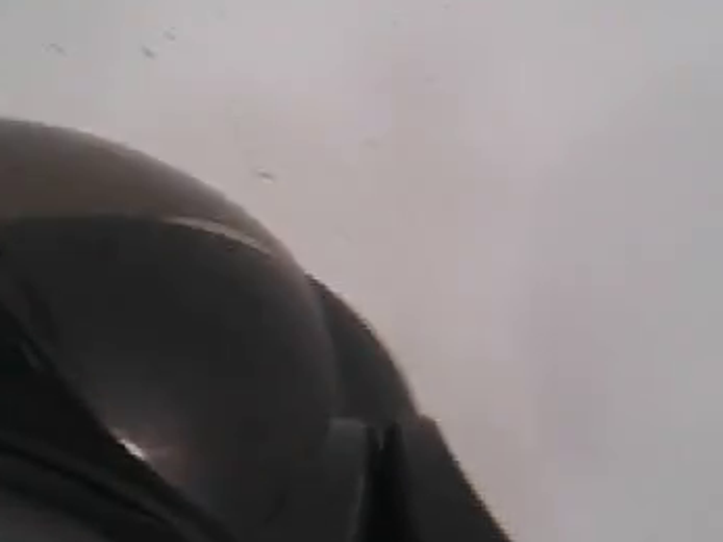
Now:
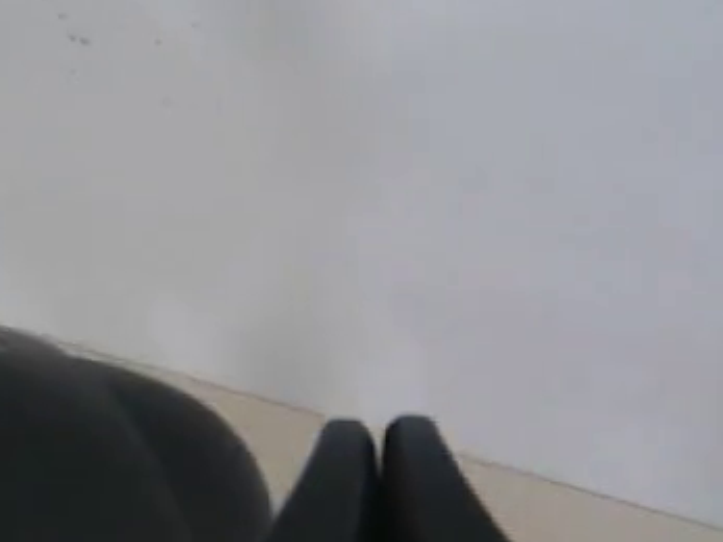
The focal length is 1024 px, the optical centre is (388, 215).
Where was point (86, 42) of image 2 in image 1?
[274, 170]
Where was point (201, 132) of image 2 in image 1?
[373, 257]
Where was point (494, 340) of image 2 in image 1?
[684, 502]
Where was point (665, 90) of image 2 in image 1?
out of view
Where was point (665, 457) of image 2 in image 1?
out of view
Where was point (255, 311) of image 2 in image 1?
hidden
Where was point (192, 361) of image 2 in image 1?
out of view
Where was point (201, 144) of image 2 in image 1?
[371, 272]
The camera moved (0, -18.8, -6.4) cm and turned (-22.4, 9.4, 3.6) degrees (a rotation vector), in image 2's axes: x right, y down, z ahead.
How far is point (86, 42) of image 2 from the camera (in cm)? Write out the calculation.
Match in image 1: (274, 170)
Lens distortion: small
Corrected for the turn = (274, 170) rotated by (22.4, -9.4, -3.6) degrees = (59, -256)
Disparity in y = -256 − 42 = -298 px
Pixels from centre = -256 − 215 = -471 px
Depth = (focal length × move down − pixels from centre × move ahead) ÷ disparity = (1024 × (-18.8) − (-471) × (-6.4)) ÷ (-298) = (-19251.2 − 3014.4) ÷ (-298) = -22265.6 ÷ (-298) = 74.7 cm
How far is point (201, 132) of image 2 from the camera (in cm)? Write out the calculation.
Match in image 1: (373, 257)
Lens distortion: small
Corrected for the turn = (373, 257) rotated by (22.4, -9.4, -3.6) degrees = (184, -156)
Disparity in y = -156 − 132 = -288 px
Pixels from centre = -156 − 215 = -371 px
Depth = (focal length × move down − pixels from centre × move ahead) ÷ disparity = (1024 × (-18.8) − (-371) × (-6.4)) ÷ (-288) = (-19251.2 − 2374.4) ÷ (-288) = -21625.6 ÷ (-288) = 75.1 cm
